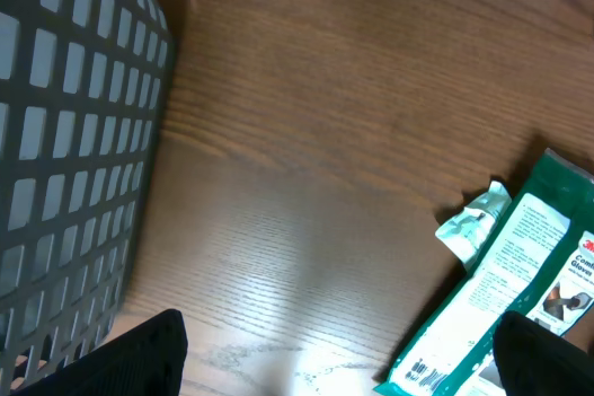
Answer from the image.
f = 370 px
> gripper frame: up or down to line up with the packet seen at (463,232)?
down
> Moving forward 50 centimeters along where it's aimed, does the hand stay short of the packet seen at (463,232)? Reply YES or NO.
NO
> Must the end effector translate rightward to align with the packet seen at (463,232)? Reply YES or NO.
YES
